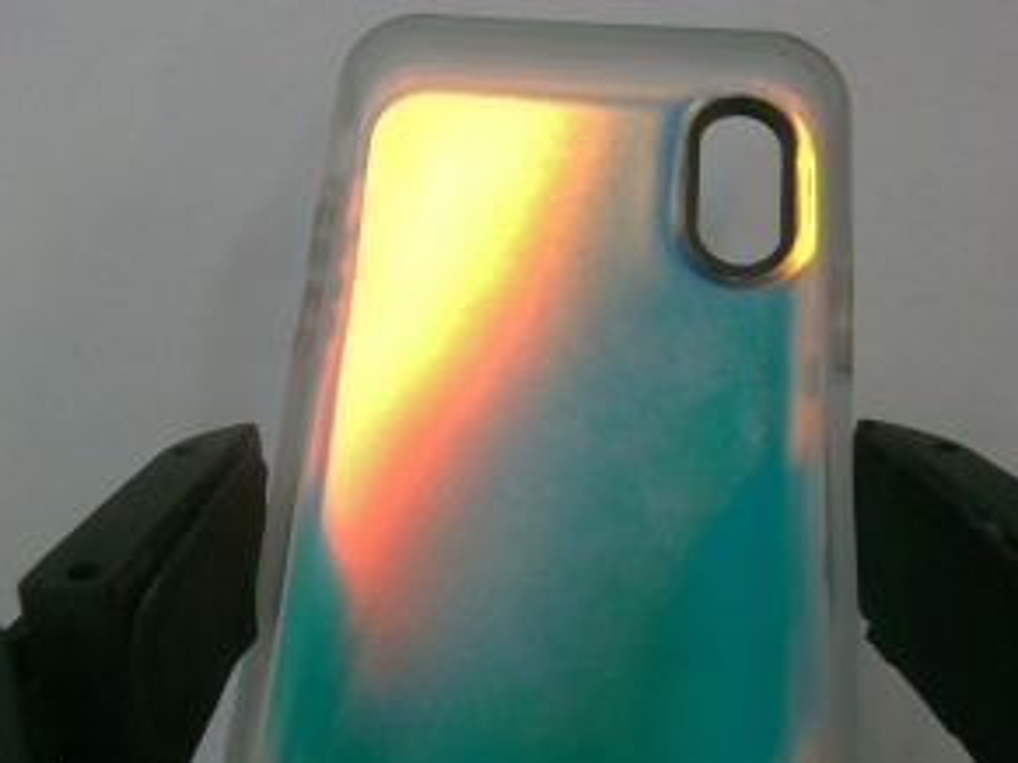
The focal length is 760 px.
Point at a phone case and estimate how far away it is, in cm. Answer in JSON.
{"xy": [547, 663], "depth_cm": 8.2}
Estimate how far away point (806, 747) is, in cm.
7.9
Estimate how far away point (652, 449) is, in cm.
8.7
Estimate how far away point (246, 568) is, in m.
0.085
